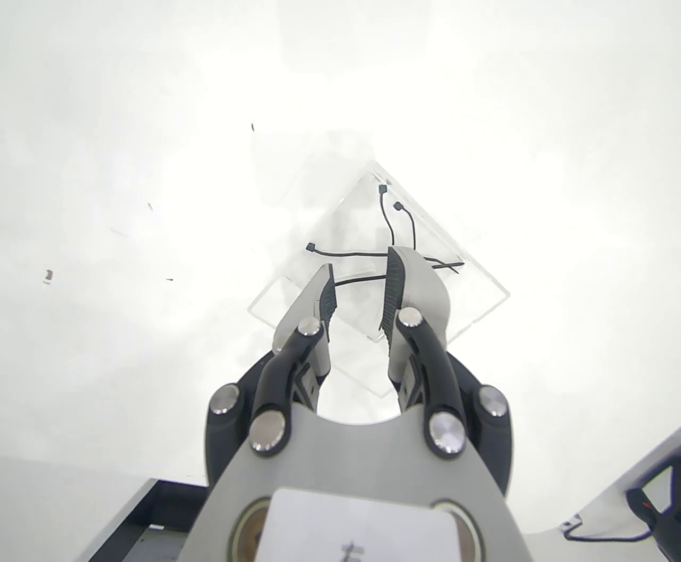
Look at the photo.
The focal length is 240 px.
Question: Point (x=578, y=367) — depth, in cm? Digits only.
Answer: 18.6

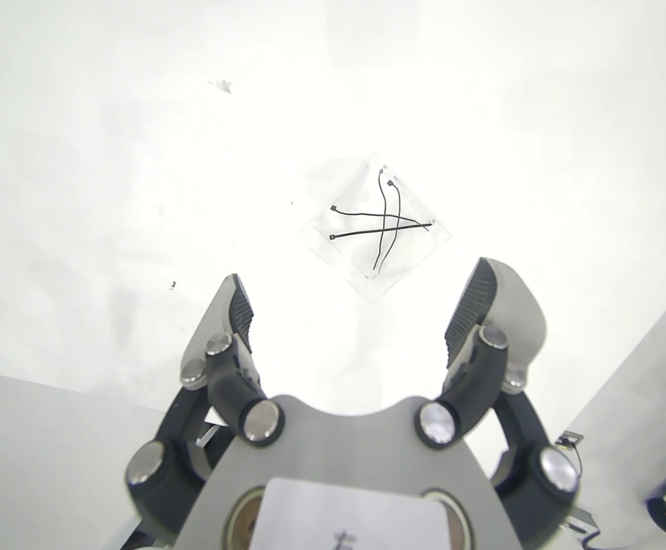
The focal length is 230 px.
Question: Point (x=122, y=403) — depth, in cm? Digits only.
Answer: 31.9

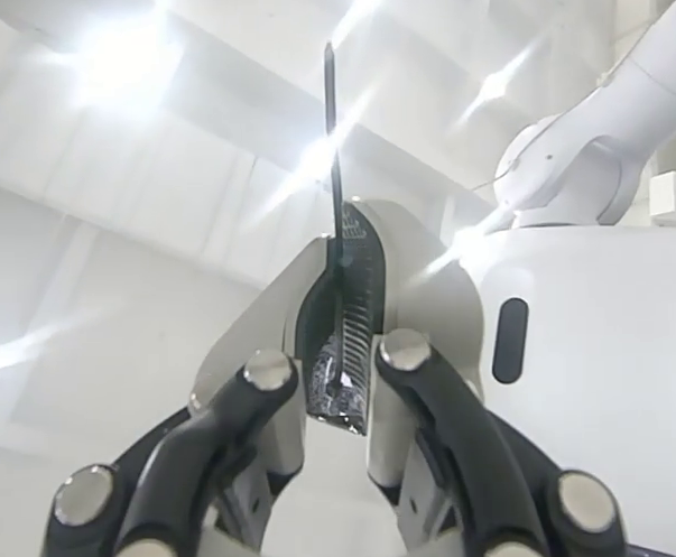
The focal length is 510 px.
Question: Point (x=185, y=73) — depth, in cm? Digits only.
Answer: 523.8

